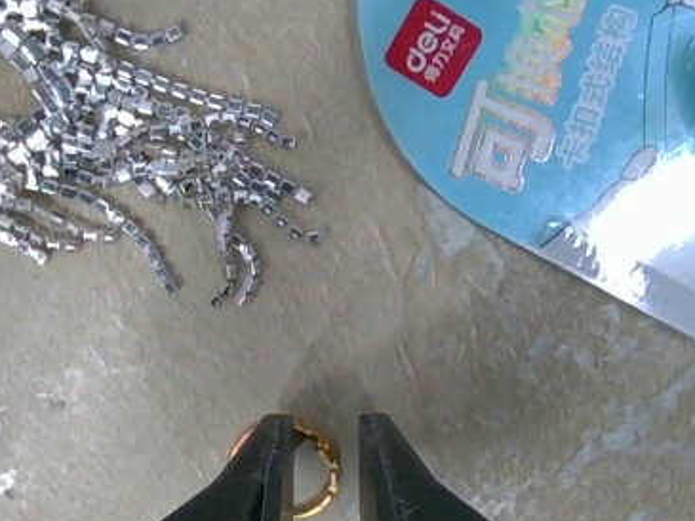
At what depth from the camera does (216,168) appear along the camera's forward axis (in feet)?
0.456

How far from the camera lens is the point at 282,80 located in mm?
137

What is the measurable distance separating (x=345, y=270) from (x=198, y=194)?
2.8 cm

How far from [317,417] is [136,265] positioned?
4.2 centimetres

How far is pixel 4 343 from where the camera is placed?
148 millimetres

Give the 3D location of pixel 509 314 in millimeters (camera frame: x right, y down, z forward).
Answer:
(28, 10, 145)

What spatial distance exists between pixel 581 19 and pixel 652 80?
0.015 meters

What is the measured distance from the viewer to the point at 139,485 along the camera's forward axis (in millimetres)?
154

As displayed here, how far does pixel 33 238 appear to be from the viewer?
143 millimetres

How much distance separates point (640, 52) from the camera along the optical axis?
13.2 centimetres

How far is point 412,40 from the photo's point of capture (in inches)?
5.23

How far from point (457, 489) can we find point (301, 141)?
7.0 cm

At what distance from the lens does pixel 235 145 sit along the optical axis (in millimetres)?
138

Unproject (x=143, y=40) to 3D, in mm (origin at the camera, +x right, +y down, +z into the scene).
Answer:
(-33, -35, 135)

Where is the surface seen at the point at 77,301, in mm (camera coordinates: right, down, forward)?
(-48, 7, 146)

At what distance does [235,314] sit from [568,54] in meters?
0.070

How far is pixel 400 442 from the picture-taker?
0.124m
